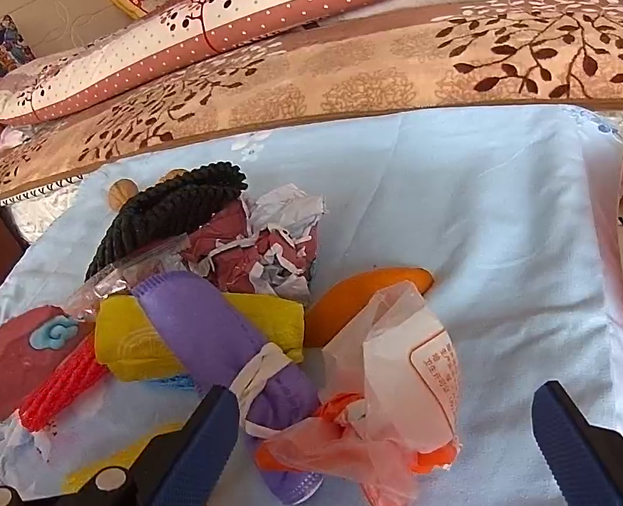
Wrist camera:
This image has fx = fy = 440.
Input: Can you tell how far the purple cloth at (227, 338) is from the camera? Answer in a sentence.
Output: That's 16.2cm.
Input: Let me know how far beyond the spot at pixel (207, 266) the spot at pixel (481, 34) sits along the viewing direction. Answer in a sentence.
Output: That's about 19.8cm.
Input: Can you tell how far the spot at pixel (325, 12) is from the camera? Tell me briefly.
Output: 62.7cm.
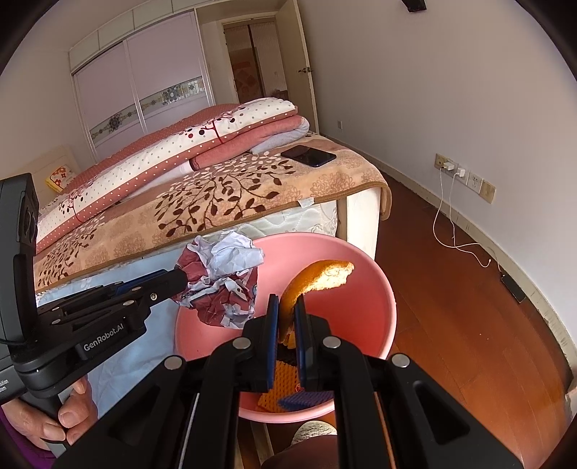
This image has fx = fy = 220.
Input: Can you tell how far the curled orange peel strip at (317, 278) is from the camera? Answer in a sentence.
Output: That's 12.1cm.
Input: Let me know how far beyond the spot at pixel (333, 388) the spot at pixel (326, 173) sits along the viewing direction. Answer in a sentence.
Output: That's about 40.4cm.
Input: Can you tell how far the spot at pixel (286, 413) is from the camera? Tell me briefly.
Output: 12.6cm.
